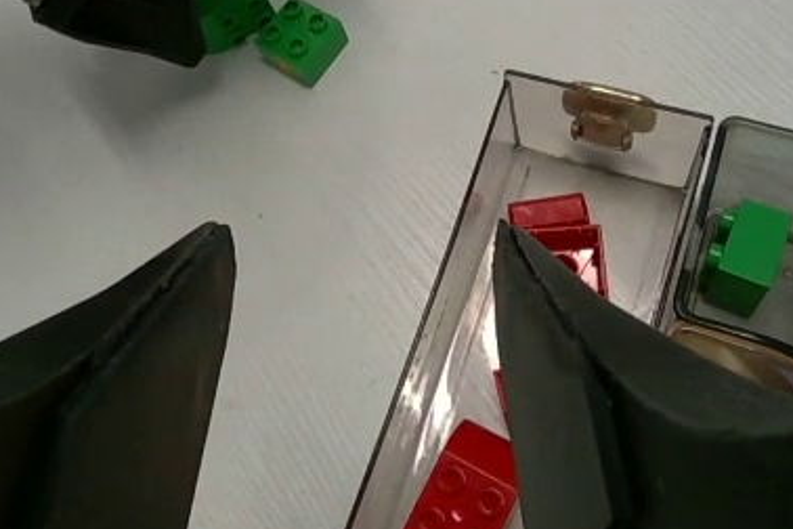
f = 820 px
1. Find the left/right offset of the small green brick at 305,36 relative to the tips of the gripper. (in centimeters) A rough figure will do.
4 cm to the left.
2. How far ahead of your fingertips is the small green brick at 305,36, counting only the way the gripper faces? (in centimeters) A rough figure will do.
~21 cm.
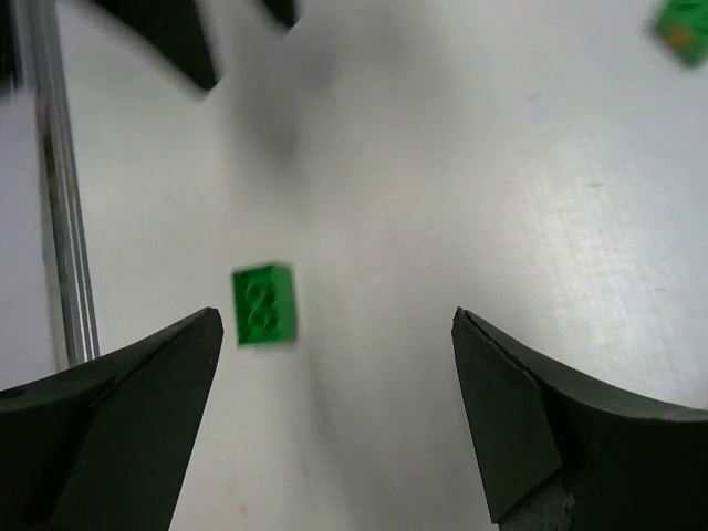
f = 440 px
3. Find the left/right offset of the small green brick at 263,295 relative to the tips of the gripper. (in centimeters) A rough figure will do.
5 cm to the left.
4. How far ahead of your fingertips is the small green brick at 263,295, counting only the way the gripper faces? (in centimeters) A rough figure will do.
~7 cm.
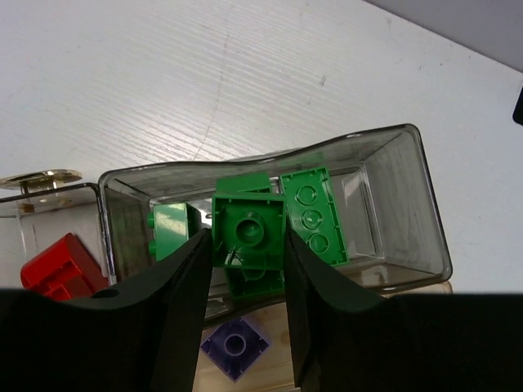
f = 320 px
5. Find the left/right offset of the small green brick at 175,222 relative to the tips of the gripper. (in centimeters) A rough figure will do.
4 cm to the left.
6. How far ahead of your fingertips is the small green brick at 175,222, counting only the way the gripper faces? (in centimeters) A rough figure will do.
~2 cm.
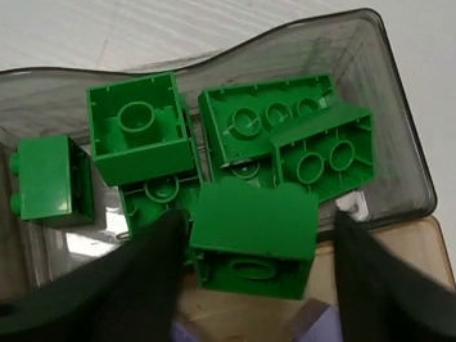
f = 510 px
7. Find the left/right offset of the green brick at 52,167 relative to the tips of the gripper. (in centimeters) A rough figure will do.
8 cm to the left.
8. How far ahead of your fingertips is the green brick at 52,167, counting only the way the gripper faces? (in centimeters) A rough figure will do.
~4 cm.
